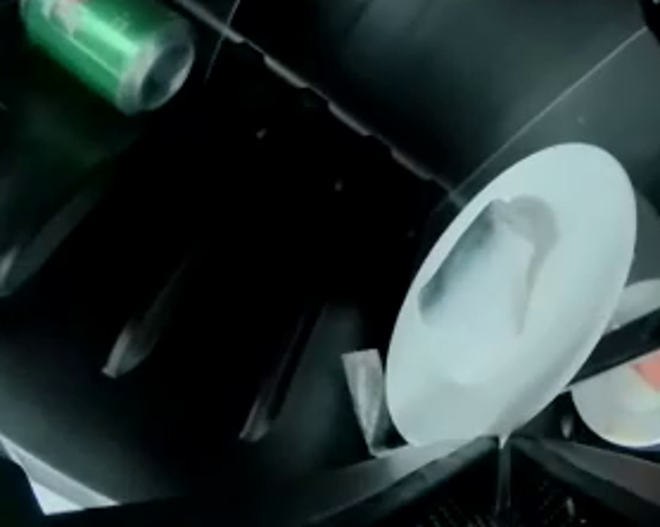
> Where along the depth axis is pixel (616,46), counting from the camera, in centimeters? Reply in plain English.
Pixel (616,46) appears at a camera distance of 16.5 centimeters.
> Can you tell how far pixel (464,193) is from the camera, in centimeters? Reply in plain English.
Pixel (464,193) sits 29.5 centimeters from the camera.
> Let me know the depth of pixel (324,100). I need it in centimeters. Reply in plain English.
Pixel (324,100) is at a depth of 30.5 centimeters.
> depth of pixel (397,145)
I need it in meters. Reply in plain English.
Along the camera's viewing axis, pixel (397,145) is 0.307 meters out.
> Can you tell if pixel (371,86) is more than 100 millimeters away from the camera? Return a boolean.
true
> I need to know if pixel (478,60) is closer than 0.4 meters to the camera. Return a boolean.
true
